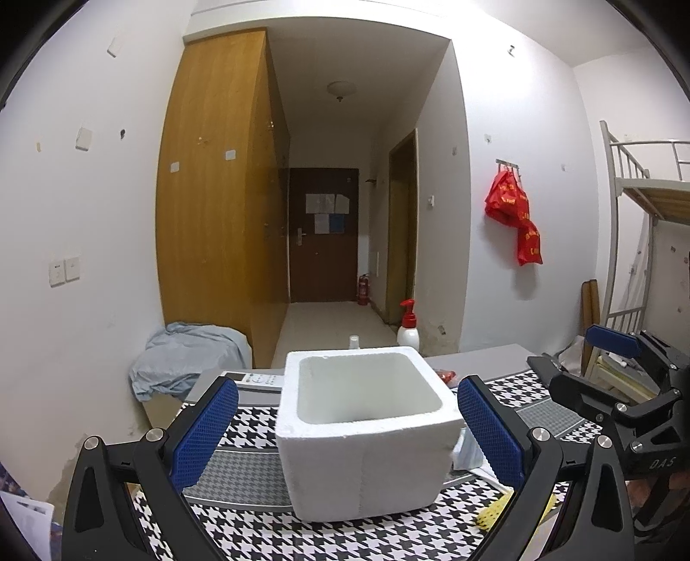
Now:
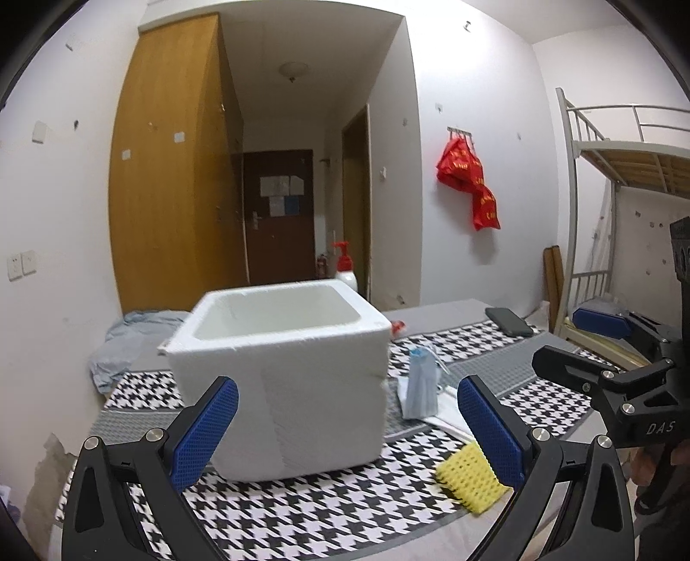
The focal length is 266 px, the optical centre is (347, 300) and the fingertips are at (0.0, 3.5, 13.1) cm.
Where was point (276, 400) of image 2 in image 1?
[368, 469]
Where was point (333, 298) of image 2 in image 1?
[408, 371]
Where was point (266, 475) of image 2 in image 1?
[340, 518]
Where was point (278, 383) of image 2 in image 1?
[374, 458]
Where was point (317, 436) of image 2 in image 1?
[392, 490]
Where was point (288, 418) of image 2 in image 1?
[374, 480]
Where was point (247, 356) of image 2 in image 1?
[355, 442]
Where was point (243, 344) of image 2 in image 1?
[353, 433]
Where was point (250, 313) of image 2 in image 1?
[328, 374]
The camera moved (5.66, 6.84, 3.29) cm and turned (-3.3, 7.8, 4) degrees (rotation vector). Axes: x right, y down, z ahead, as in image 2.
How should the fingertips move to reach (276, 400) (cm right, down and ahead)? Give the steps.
In image 1: (368, 469)
Lens distortion: too large to triangulate
Depth ≈ 19.2 cm
Right of the camera ≈ -5.5 cm
Down from the camera ≈ 7.8 cm
From the fingertips = (right, down, depth) − fingertips = (-5.5, 7.8, 19.2) − (0.0, 3.5, 13.1) = (-5.5, 4.3, 6.1) cm
Between the fingers? no
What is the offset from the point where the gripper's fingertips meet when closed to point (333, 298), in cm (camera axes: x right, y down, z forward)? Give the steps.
In image 1: (408, 371)
Lens distortion: small
With the camera's turn undone = (408, 371) rotated by (3.3, -7.8, -4) degrees = (374, 350)
Shift in y = 350 − 298 = 52 px
Pixels from centre = 350 − 300 = 50 px
Depth = (focal length × move down − pixels from centre × move ahead) / shift = (266 × 6.84 − 50 × 3.29) / 52 = (1819.44 − 164.5) / 52 = 1654.94 / 52 = 31.8 cm
Right of the camera = (x − centre x) × depth / focal length = (333 − 347) × 31.8 / 266 = -1.7 cm
Down from the camera = (y − centre y) × depth / focal length = (298 − 300) × 31.8 / 266 = -0.2 cm
From the fingertips = (right, down, depth) − fingertips = (-1.7, -0.2, 31.8) − (0.0, 3.5, 13.1) = (-1.7, -3.7, 18.7) cm
Between the fingers? no
